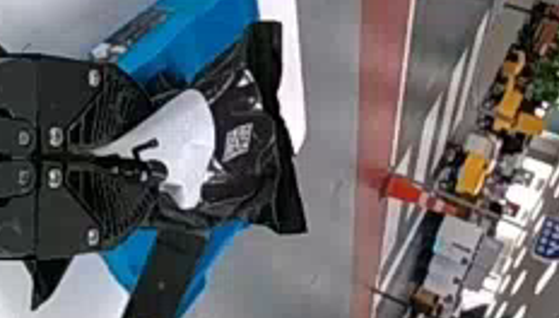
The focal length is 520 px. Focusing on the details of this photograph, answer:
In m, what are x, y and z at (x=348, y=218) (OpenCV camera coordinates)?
(0.589, 0.502, 4.404)

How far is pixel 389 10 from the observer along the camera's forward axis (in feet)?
11.200

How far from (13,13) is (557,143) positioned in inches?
389.22

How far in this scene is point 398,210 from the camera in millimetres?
6031

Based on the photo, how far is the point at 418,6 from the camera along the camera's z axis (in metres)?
3.866

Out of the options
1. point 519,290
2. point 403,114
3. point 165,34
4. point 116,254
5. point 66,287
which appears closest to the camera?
point 165,34

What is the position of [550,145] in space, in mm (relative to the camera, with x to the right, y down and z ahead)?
(4805, -235, 8866)

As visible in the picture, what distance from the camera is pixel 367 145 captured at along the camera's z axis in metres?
4.134

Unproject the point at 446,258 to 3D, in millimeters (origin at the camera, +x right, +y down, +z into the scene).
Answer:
(2592, 1549, 7880)

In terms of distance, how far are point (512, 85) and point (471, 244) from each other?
11.152 ft

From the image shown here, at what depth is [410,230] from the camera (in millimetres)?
6920

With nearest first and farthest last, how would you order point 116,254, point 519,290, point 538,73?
point 116,254 < point 519,290 < point 538,73

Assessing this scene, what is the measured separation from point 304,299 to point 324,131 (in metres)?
1.650

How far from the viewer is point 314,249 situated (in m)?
3.946

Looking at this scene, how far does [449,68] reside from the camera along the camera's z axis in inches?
223.74

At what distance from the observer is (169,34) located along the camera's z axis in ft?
1.353

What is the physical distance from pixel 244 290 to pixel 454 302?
5.745 metres

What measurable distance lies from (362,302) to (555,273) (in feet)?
9.439

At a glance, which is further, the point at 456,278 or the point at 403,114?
the point at 456,278

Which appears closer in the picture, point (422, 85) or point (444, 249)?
point (422, 85)

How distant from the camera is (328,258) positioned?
4.372m

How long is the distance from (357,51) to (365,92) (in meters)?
0.462

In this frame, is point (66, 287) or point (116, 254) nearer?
point (116, 254)
